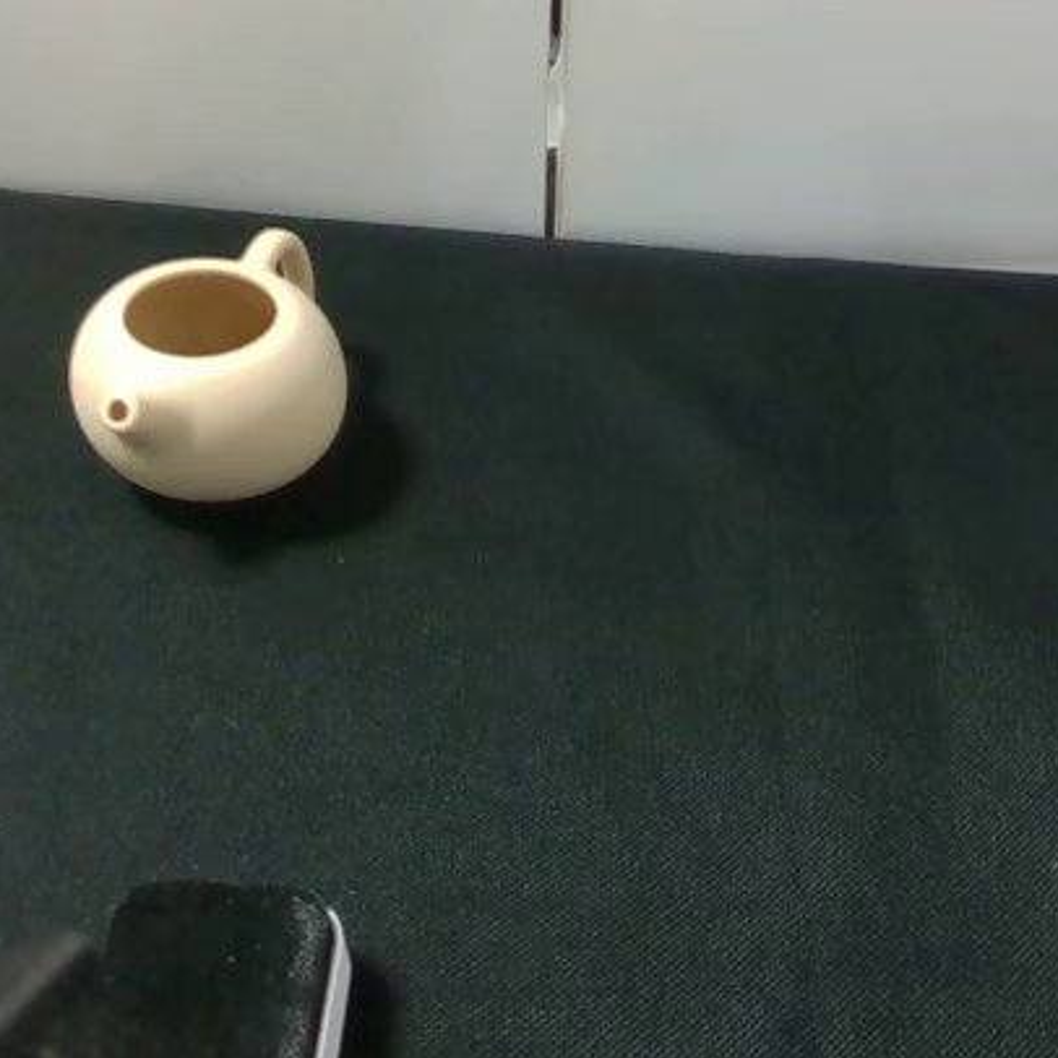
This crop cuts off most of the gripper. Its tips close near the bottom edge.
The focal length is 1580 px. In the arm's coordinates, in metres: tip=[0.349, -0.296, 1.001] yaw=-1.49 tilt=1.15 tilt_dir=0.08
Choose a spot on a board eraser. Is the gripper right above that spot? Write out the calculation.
Board eraser: at (199, 1054)
Spot straight below the gripper: below the picture
Offset right in the picture: about -0.098 m
Offset up in the picture: about 0.122 m
Picture right, in the arm's axes = (cos(yaw), sin(yaw)) = (cos(-1.49), sin(-1.49)) = (0.081, -0.997)
Picture up, in the arm's axes = (-sin(yaw), cos(yaw)) = (0.997, 0.081)
Move = offset right * picture right + offset up * picture up = -0.098 * (0.081, -0.997) + 0.122 * (0.997, 0.081) = (0.114, 0.108) m
Goal = tip + move = (0.349, -0.296) + (0.114, 0.108) = (0.463, -0.188) m
Distance to move = sqrt(0.114^2 + 0.108^2) = 0.157 m
Lined up (within 0.02 m)? 0.157 >= 0.02, so no
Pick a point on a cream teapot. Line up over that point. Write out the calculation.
Cream teapot: at (209, 381)
Spot straight below the gripper: below the picture
Offset right in the picture: about -0.127 m
Offset up in the picture: about 0.328 m
Picture right, in the arm's axes = (cos(yaw), sin(yaw)) = (cos(-1.49), sin(-1.49)) = (0.081, -0.997)
Picture up, in the arm's axes = (-sin(yaw), cos(yaw)) = (0.997, 0.081)
Move = offset right * picture right + offset up * picture up = -0.127 * (0.081, -0.997) + 0.328 * (0.997, 0.081) = (0.317, 0.153) m
Goal = tip + move = (0.349, -0.296) + (0.317, 0.153) = (0.666, -0.143) m
Distance to move = sqrt(0.317^2 + 0.153^2) = 0.352 m
Already lined up (within 0.02 m)? 0.352 >= 0.02, so no
